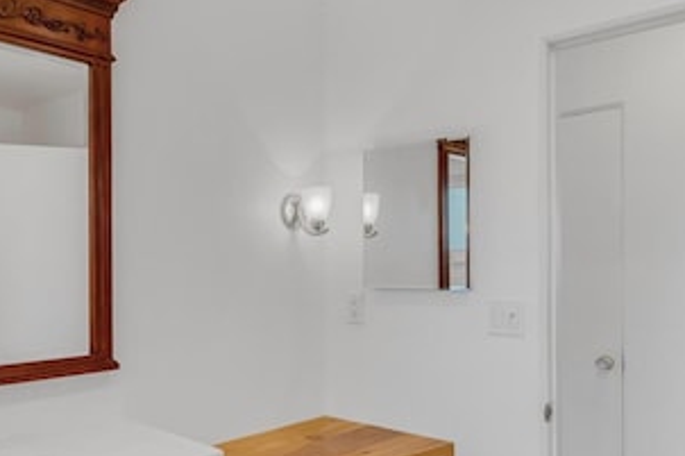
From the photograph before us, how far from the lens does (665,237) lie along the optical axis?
305 centimetres

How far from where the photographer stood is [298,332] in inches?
104

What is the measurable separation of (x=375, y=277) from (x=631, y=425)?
4.36 feet

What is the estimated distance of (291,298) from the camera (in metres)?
2.62

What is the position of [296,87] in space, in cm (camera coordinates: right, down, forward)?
(-19, -53, 267)

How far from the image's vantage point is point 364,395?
8.68 feet

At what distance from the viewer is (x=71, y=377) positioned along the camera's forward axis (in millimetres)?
1836

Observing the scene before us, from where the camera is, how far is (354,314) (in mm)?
2672

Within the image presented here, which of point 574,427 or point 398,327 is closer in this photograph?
point 398,327

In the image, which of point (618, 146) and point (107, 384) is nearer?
point (107, 384)

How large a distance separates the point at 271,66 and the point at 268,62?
0.02m

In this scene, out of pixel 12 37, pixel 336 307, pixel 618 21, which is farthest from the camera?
pixel 336 307

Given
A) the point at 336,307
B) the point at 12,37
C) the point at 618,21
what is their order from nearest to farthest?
the point at 12,37 → the point at 618,21 → the point at 336,307

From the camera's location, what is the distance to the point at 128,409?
199 centimetres

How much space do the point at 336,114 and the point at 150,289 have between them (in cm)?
108

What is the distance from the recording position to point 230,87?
2.39 m

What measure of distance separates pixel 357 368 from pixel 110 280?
1.10 meters

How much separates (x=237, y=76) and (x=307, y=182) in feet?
1.68

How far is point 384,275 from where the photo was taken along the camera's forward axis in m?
2.56

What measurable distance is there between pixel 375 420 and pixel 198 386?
729 mm

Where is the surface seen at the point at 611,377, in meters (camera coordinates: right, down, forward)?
(1.11, 0.64, 3.14)

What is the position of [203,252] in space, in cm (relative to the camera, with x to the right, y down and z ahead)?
(-47, 8, 227)

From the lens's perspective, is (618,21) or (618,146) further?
(618,146)
